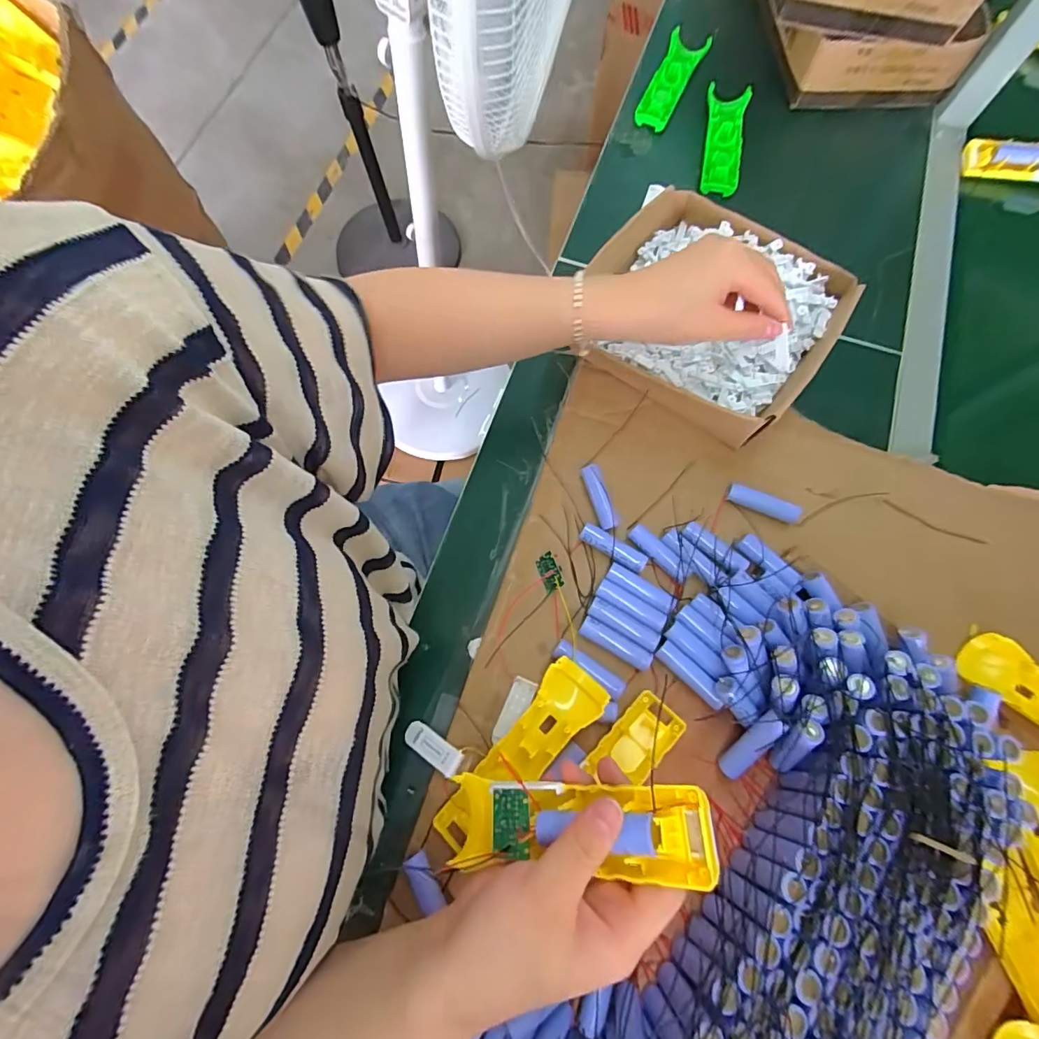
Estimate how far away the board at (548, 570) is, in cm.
45.0
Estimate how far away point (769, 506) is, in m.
0.47
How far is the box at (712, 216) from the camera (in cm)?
50.7
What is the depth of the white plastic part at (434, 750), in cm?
40.8
